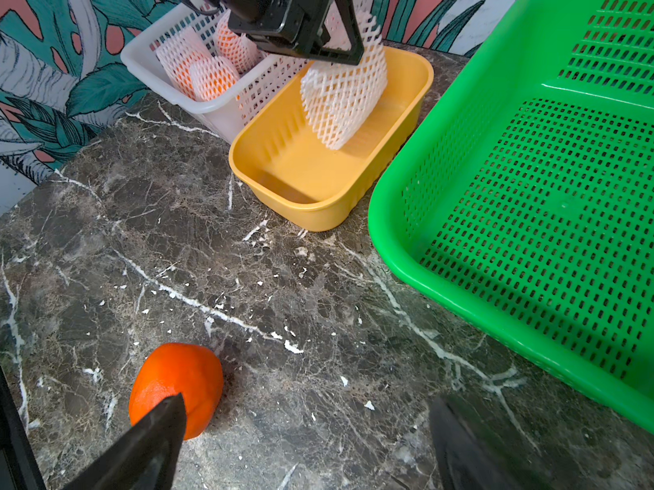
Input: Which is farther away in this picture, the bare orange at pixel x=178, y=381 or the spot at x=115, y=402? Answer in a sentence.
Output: Given the bare orange at pixel x=178, y=381 and the spot at x=115, y=402, the farther one from the lens is the spot at x=115, y=402.
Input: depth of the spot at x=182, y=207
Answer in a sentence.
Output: The camera sees the spot at x=182, y=207 at a depth of 38.1 cm.
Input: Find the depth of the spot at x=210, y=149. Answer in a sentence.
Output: The z-distance from the camera to the spot at x=210, y=149 is 42.8 cm.
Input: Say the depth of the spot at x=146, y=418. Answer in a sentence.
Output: From the lens, the spot at x=146, y=418 is about 7.4 cm away.
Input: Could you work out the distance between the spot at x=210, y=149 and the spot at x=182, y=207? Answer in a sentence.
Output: The segment joining the spot at x=210, y=149 and the spot at x=182, y=207 has a length of 10.6 cm.
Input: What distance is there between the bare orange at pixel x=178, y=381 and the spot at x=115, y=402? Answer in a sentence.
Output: The spot at x=115, y=402 lies at a distance from the bare orange at pixel x=178, y=381 of about 13.4 cm.
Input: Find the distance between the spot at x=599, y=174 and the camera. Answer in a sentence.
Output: The spot at x=599, y=174 has a depth from the camera of 30.8 cm.
